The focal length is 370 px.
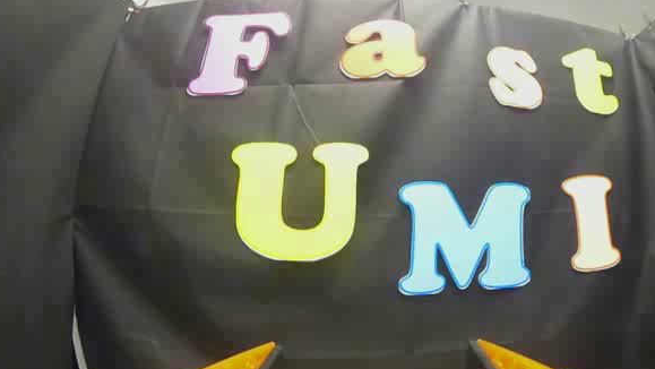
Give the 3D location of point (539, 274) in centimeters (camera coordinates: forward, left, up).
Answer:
(77.6, -51.2, -25.1)

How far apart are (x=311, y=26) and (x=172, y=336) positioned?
39.71 inches

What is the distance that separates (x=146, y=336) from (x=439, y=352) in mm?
691

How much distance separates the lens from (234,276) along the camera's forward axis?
780mm

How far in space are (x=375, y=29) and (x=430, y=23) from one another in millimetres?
181

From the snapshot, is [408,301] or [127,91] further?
[127,91]

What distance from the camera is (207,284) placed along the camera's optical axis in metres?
0.78

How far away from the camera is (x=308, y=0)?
3.411ft

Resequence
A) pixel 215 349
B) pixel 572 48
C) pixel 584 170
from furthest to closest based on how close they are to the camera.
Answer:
pixel 572 48, pixel 584 170, pixel 215 349

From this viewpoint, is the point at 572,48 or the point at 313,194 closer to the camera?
the point at 313,194

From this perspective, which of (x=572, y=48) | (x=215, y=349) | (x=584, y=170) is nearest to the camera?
(x=215, y=349)

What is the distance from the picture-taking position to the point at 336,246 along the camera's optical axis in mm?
793

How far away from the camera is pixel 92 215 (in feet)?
2.68

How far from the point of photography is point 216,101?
914 mm

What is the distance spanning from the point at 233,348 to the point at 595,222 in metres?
0.99

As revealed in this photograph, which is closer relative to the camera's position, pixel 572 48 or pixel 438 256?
pixel 438 256

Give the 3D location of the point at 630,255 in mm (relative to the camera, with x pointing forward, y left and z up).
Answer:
(780, -855, -225)

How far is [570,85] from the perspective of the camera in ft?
3.10

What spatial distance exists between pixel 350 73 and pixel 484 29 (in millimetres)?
485

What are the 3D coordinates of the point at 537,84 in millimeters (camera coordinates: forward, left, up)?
(945, -615, 355)

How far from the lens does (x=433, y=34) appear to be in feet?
3.26

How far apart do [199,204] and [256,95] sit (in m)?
0.34

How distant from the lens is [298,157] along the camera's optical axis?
2.824 feet
